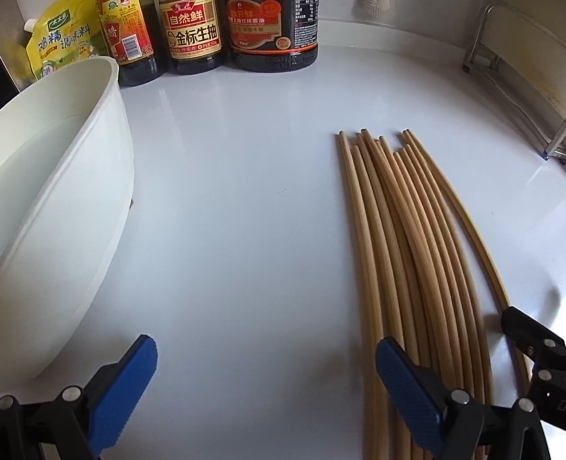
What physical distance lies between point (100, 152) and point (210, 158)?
9.2 centimetres

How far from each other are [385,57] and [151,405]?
1.463 ft

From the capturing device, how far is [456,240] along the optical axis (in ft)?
0.491

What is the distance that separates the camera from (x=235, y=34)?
9.12 inches

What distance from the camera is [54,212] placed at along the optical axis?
0.075m

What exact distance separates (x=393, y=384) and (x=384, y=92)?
27.2cm

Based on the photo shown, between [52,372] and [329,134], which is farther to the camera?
[329,134]

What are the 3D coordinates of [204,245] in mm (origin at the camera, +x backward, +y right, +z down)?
(-150, -45, 8)

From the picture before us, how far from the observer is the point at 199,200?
0.167 m

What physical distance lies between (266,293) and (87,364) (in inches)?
4.40

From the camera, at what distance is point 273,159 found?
18.6 cm

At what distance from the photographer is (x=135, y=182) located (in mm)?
177

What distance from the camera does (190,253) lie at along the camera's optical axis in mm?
147

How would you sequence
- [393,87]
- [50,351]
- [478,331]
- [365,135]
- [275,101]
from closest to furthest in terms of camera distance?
[50,351]
[478,331]
[365,135]
[275,101]
[393,87]

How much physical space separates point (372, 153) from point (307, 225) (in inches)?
3.12

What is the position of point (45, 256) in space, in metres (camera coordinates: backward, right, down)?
(-0.074, -0.091, 0.007)

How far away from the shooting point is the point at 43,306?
0.257ft

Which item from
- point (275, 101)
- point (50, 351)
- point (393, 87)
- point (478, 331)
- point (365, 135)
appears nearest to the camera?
point (50, 351)

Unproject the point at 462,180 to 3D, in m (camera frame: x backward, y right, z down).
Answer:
(-0.185, 0.147, -0.044)

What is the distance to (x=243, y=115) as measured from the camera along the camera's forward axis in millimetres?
215

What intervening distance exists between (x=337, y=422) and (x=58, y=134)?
32.2 cm

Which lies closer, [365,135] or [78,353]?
[78,353]

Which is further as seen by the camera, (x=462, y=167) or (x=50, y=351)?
(x=462, y=167)
